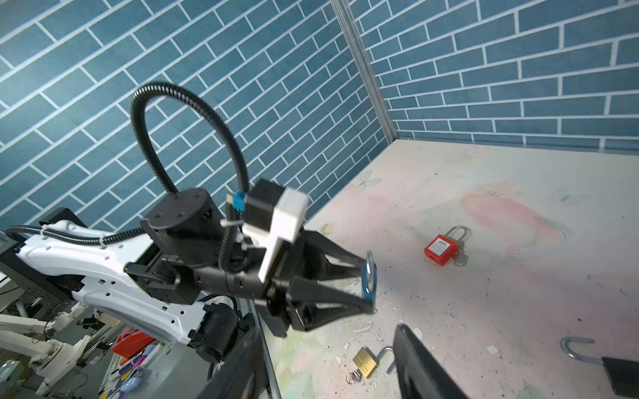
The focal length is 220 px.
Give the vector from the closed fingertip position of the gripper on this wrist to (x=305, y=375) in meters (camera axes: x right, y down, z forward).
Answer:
(-0.037, 0.239, 0.323)

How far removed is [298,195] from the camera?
186 millimetres

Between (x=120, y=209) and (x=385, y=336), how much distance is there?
69.8 cm

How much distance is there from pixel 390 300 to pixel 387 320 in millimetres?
36

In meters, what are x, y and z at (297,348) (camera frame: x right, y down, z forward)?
(-0.058, 0.269, 0.464)

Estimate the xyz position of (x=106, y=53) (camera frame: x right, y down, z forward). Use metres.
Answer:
(-0.483, -0.324, 0.499)

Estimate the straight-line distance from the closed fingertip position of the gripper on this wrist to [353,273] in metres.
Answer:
0.162

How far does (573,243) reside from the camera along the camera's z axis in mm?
340

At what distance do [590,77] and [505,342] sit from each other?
17.47 inches

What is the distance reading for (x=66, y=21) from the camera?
461 mm

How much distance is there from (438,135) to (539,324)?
1.901ft

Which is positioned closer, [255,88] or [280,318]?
[280,318]

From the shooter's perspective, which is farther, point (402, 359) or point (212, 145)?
point (212, 145)

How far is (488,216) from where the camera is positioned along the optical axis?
442 mm

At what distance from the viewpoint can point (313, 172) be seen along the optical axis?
0.807 m

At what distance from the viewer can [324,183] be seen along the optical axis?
0.841 metres

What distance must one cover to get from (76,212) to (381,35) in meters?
0.918

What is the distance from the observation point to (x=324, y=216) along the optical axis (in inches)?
29.23

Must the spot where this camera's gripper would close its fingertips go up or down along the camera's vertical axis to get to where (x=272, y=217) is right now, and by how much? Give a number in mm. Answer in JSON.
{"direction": "up", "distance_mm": 44}

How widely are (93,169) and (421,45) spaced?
0.865 meters

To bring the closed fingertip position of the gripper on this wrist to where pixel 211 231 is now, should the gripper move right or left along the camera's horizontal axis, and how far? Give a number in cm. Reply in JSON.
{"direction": "left", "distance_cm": 11.1}

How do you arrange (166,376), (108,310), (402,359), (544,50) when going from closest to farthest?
(402,359), (108,310), (544,50), (166,376)

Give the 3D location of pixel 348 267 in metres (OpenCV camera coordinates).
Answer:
(0.027, 0.063, 0.256)

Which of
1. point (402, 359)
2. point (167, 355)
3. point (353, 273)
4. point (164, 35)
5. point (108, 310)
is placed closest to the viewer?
point (402, 359)

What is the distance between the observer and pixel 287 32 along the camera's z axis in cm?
65.0

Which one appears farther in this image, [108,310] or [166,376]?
[166,376]

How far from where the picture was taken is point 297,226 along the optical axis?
182 millimetres
